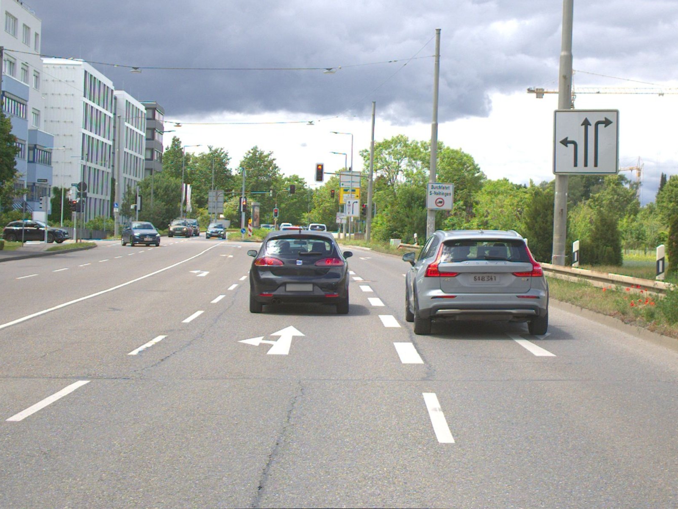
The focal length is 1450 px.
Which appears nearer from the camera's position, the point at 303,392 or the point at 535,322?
the point at 303,392

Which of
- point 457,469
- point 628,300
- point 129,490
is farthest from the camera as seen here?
point 628,300

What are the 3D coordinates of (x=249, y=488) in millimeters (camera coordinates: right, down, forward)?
(-526, 1373, 8568)

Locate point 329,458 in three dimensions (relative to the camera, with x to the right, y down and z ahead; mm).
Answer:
(-67, 1348, 9678)

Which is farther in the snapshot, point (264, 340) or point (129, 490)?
point (264, 340)

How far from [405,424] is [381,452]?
1.46m

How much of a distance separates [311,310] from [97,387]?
12.7 metres

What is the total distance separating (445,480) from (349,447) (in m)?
1.38

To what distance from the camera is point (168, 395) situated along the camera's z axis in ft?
42.2

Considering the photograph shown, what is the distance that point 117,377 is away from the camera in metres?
14.5

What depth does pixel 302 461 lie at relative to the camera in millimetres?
9486

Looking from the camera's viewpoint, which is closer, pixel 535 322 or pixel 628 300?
pixel 535 322

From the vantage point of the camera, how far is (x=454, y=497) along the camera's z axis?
8.20 meters

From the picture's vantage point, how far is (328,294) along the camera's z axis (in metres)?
24.1

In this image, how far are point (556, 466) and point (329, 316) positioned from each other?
51.1 ft

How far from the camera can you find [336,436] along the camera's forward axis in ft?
34.8

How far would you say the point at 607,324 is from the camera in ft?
75.8

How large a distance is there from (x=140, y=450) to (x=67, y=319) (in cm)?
1312

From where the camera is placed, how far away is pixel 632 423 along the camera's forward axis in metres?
11.4

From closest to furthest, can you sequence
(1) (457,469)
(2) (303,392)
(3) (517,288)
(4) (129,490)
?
(4) (129,490) → (1) (457,469) → (2) (303,392) → (3) (517,288)

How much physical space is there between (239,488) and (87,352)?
8.84 meters

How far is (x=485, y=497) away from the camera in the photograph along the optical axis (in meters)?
8.24

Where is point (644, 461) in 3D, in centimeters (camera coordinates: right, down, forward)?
(201, 135, 958)
